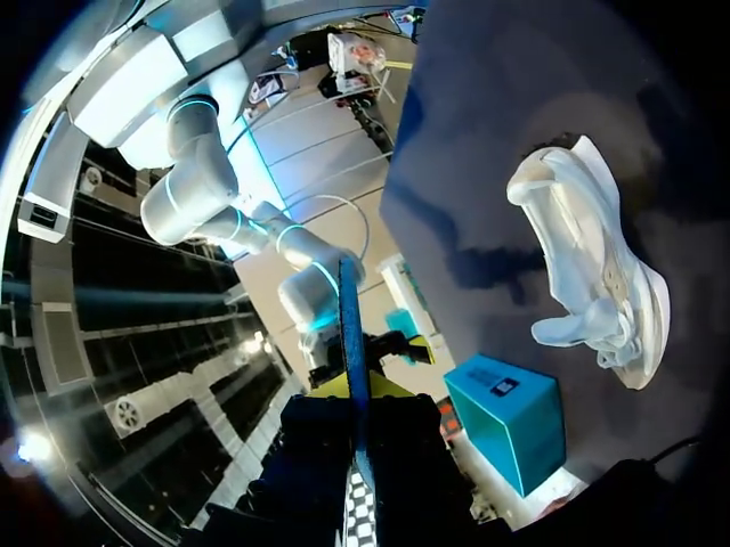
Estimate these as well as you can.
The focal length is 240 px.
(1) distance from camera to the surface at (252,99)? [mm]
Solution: Close to 1992 mm.
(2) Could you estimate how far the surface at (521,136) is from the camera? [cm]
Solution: Maybe 21.7 cm.
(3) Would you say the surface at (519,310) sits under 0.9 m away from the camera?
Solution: yes
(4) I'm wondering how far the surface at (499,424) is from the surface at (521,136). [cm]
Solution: Roughly 82.5 cm in a straight line.
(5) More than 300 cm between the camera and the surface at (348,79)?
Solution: no
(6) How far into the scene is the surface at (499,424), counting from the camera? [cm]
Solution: I'd estimate 61.4 cm.
